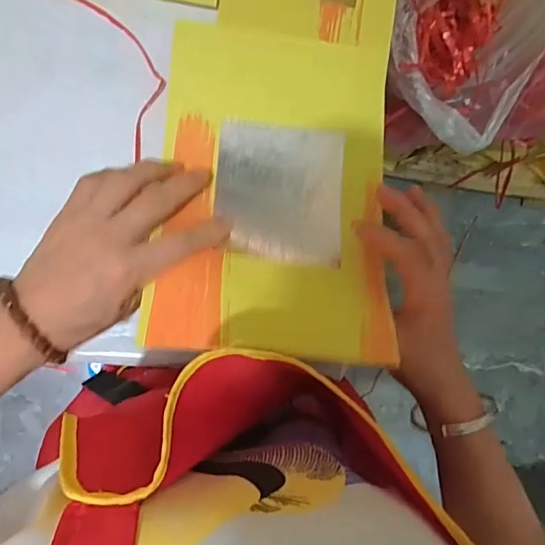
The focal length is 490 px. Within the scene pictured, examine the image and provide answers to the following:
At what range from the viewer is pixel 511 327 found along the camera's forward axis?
1.461m

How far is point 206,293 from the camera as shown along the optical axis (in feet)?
0.945

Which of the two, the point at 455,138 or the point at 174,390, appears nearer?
the point at 174,390

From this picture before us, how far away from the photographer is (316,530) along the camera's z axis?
16.7 centimetres

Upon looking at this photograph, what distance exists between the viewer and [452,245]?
1.436m

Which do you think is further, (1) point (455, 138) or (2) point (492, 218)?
(2) point (492, 218)

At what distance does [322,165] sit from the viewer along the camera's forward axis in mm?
352

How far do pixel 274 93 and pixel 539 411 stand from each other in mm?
1467

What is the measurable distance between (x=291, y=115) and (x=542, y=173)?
1.134 m

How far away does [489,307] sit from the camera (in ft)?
4.791

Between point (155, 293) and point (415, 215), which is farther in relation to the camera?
point (415, 215)

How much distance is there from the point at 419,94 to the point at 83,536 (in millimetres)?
456

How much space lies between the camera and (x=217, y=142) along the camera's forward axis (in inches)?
13.46

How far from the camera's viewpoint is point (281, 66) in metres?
0.360

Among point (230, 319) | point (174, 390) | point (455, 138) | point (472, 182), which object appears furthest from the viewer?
point (472, 182)

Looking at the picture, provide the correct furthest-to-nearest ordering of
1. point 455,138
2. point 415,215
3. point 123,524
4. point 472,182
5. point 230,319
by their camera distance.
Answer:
point 472,182 → point 455,138 → point 415,215 → point 230,319 → point 123,524

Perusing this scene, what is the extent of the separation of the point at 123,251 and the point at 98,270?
1.7cm

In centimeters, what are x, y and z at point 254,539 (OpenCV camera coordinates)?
(-0.6, 8.8, 16.1)

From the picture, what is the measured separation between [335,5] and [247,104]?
17.7 centimetres

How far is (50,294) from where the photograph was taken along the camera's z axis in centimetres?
27.5

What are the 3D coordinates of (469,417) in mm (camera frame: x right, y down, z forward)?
(131, 97, 325)

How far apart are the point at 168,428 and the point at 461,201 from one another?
4.434 ft

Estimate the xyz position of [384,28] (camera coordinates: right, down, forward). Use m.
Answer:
(0.103, -0.225, 0.450)
